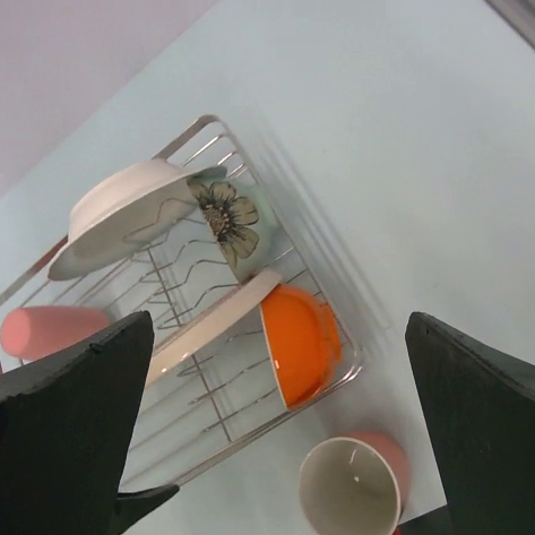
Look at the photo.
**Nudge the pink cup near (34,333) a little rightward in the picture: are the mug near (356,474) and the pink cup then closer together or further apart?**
closer together

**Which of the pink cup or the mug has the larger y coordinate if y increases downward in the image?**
the mug

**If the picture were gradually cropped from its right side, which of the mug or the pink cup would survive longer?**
the pink cup

